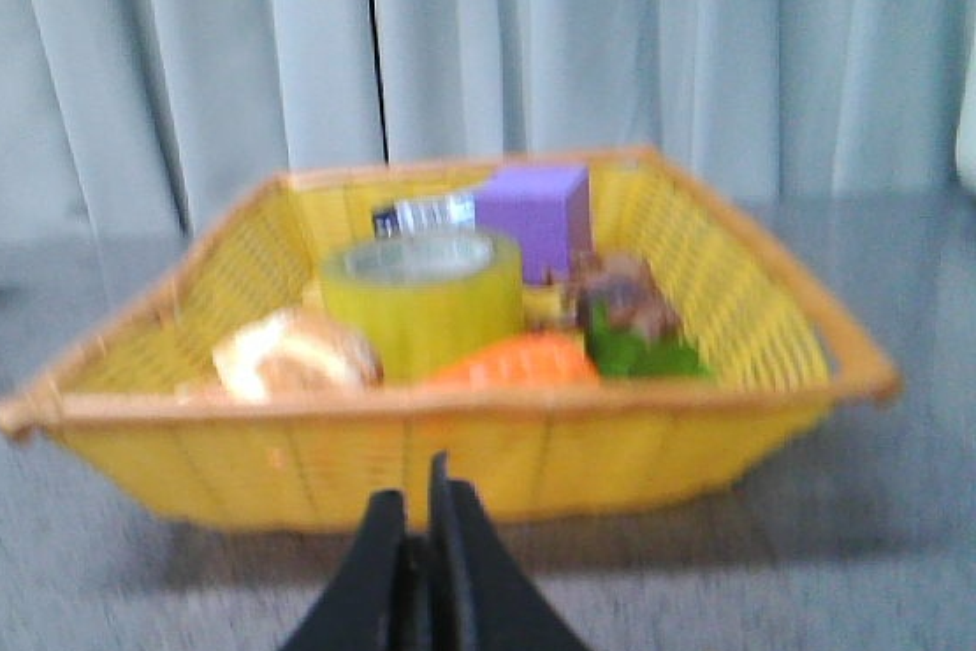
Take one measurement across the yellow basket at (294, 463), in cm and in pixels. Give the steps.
Actual size ≈ 28.9 cm
Edge pixels: (43, 372), (848, 314)
Apparent size = √((848 − 43)² + (372 − 314)²) = 807 px
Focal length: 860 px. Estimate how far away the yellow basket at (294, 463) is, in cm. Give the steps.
Distance = focal length × actual size / apparent size = 860 × 28.9 / 807 = 30.8 cm
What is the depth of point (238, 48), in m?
0.752
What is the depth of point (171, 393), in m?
0.372
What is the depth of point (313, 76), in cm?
74.2
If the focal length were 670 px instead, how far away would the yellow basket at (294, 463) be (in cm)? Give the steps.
Distance = focal length × actual size / apparent size = 670 × 28.9 / 807 = 24.0 cm
